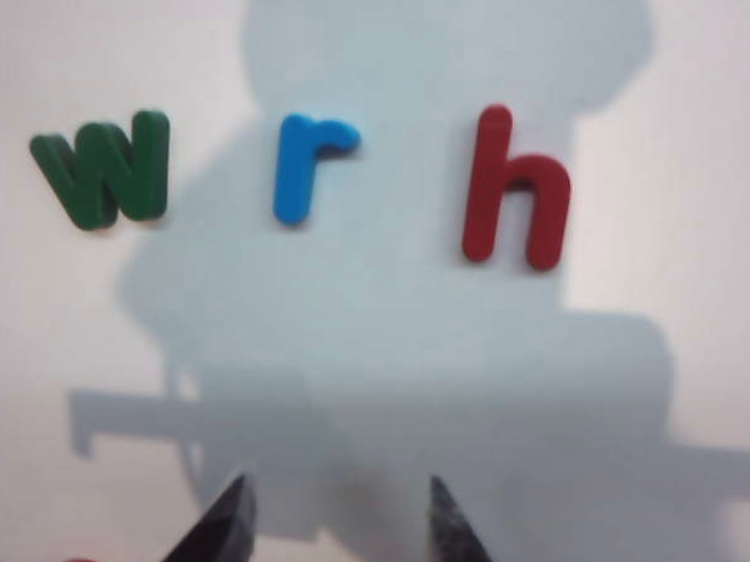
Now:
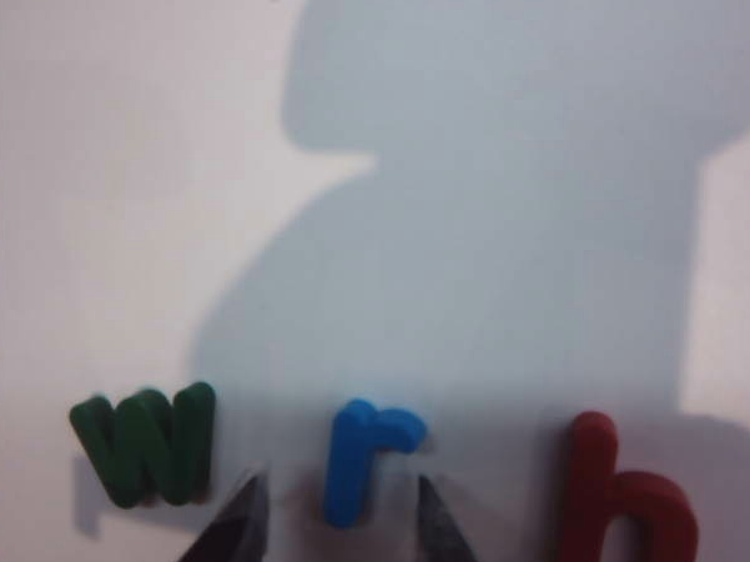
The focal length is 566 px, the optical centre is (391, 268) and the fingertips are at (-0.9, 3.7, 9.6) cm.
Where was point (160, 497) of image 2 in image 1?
[121, 214]
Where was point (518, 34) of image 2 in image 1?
out of view
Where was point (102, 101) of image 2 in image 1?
out of view
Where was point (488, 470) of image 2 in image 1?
[412, 168]
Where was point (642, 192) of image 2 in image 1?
out of view
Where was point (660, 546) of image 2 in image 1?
[545, 202]
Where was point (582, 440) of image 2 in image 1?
[485, 125]
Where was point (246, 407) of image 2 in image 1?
[198, 132]
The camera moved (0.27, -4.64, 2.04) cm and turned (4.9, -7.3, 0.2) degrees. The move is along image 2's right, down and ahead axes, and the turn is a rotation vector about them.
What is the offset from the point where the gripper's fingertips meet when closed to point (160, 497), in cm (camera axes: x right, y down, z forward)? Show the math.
Same point in image 1: (121, 214)
Lens distortion: small
Corrected for the turn = (121, 214) rotated by (-4.9, 7.3, -0.2) degrees = (206, 265)
Parallax in y = 265 - 497 = -232 px
Pixels from centre = 265 - 268 = -3 px
Depth = (focal length * move down - pixels from centre * move ahead) / parallax = (566 * (-4.64) - (-3) * 2.04) / (-232) = (-2626.24 - (-6.12)) / (-232) = -2620.12 / (-232) = 11.3 cm
Right of the camera = (x - centre x) * depth / focal length = (160 - 391) * 11.3 / 566 = -4.6 cm
Down from the camera = (y - centre y) * depth / focal length = (497 - 268) * 11.3 / 566 = 4.6 cm
Offset = (right, down, depth) - fingertips = (-4.6, 4.6, 11.3) - (-0.9, 3.7, 9.6) = (-3.7, 0.9, 1.7) cm
Is that point where the fingertips would close? maybe
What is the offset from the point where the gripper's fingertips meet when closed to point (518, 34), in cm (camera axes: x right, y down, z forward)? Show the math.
Same point in image 1: out of view, so can't triangulate
Estimated depth ~ 9.1 cm
Right of the camera = (x - centre x) * depth / focal length = (518 - 391) * 9.1 / 566 = 2.0 cm
Down from the camera = (y - centre y) * depth / focal length = (34 - 268) * 9.1 / 566 = -3.8 cm
Offset = (right, down, depth) - fingertips = (2.0, -3.8, 9.1) - (-0.9, 3.7, 9.6) = (2.9, -7.5, -0.5) cm
Is that point where the fingertips would close? no
